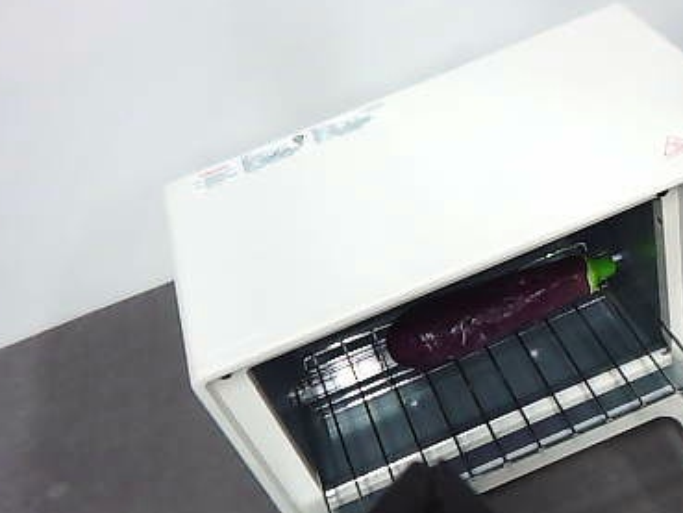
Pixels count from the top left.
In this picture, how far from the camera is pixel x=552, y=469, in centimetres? 57.6
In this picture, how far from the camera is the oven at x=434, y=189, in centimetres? 51.4
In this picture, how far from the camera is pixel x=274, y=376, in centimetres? 55.2
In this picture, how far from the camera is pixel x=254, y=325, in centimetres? 47.4
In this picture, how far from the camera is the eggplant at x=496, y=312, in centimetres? 55.0
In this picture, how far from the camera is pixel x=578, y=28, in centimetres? 60.4
